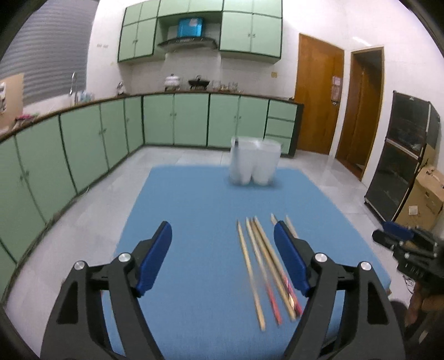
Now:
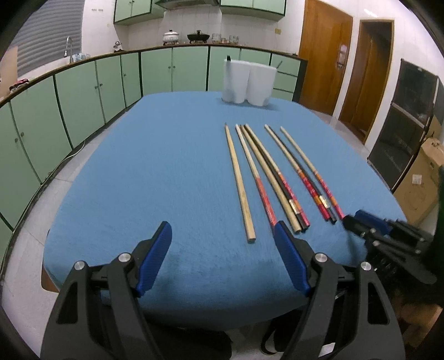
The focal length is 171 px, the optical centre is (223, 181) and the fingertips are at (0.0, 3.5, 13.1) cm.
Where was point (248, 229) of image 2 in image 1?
[260, 323]
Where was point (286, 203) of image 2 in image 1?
[287, 299]
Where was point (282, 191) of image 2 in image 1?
[284, 289]
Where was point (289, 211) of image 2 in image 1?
[288, 306]
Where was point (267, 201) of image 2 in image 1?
[273, 299]
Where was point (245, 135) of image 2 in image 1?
[255, 233]
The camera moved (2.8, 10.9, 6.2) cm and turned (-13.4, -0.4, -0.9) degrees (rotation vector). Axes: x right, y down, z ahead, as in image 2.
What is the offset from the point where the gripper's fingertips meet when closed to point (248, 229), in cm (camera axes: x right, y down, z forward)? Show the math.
Same point in image 1: (260, 323)
Lens distortion: too large to triangulate
Depth ≈ 15.2 cm
Right of the camera ≈ 2.3 cm
Down from the camera ≈ 4.4 cm
Offset = (right, down, depth) - fingertips = (2.3, 4.4, 15.2) - (0.0, 3.5, 13.1) = (2.3, 0.9, 2.1) cm
Is that point where the fingertips would close? no
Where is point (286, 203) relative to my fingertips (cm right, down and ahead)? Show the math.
Same point in image 1: (287, 299)
Lens distortion: too large to triangulate
Depth ≈ 17.9 cm
Right of the camera ≈ 7.1 cm
Down from the camera ≈ 2.4 cm
Offset = (right, down, depth) - fingertips = (7.1, 2.4, 17.9) - (0.0, 3.5, 13.1) = (7.1, -1.1, 4.8) cm
Is that point where the fingertips would close? no
